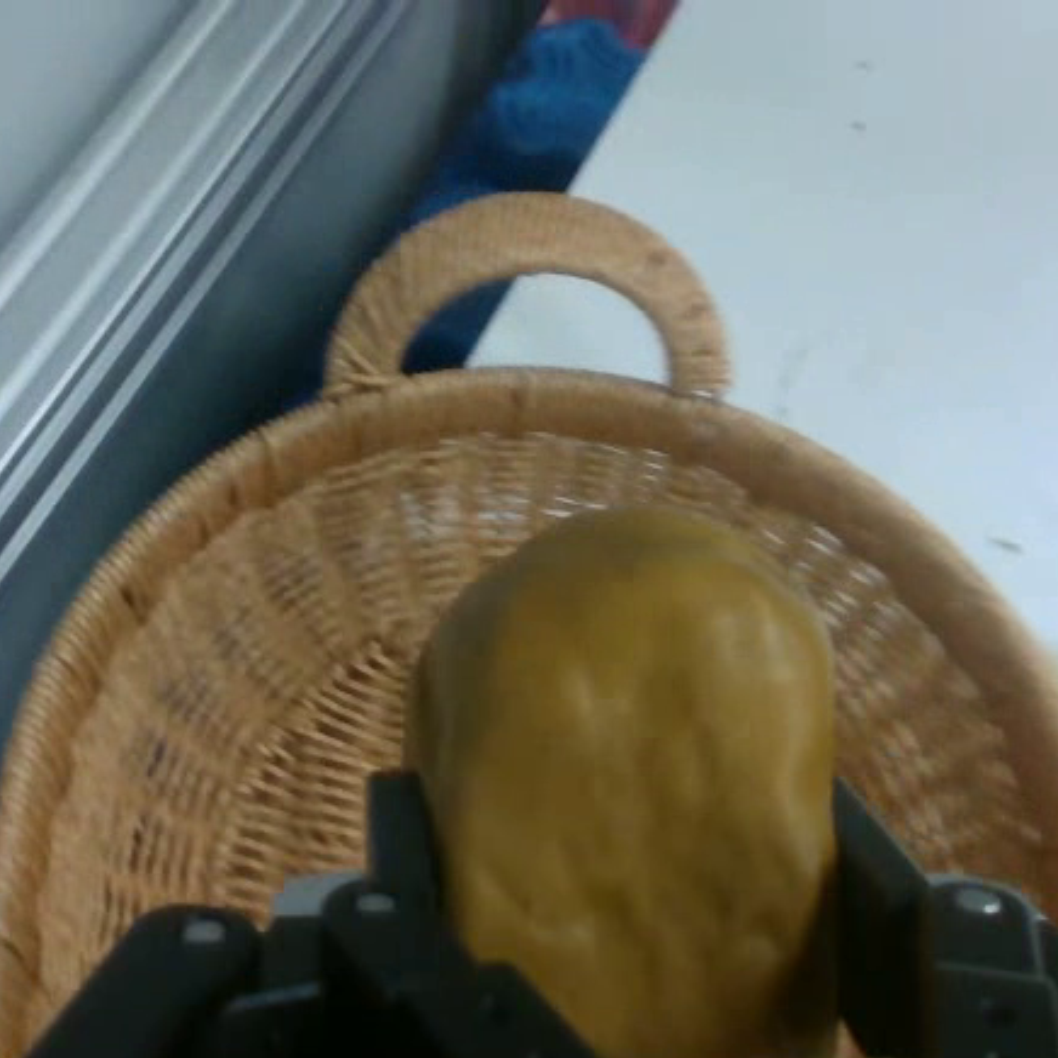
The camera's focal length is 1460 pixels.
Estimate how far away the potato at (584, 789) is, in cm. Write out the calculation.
Actual span: about 4.3 cm
Edges: (425, 789), (833, 789)
Span in the image = 833 - 425 = 408 px
Depth = focal length * actual span / span in the image = 1460 * 4.3 / 408 = 15.4 cm
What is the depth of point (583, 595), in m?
0.16
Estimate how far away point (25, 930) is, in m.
0.34
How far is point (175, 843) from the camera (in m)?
0.40
